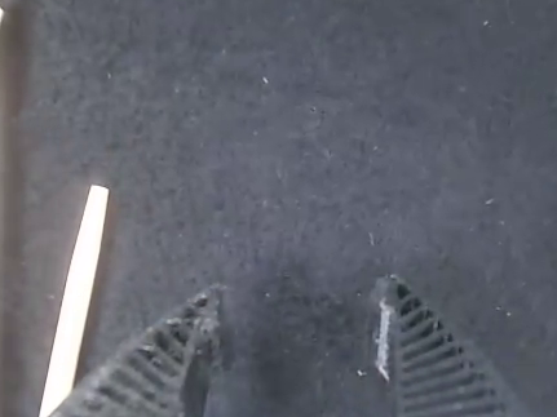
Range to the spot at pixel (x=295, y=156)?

Roughly 14.4 centimetres.

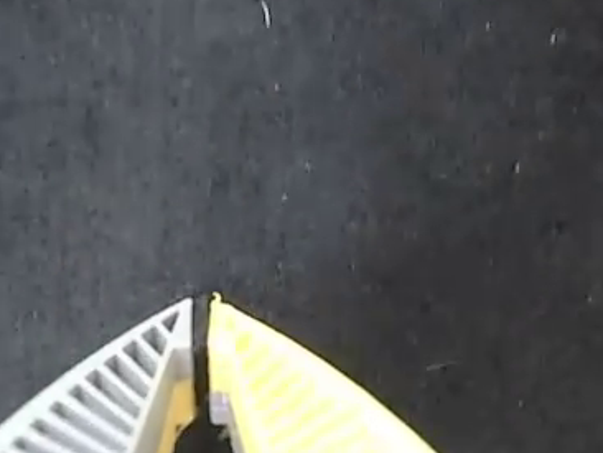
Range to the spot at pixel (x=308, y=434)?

Roughly 9.6 centimetres.

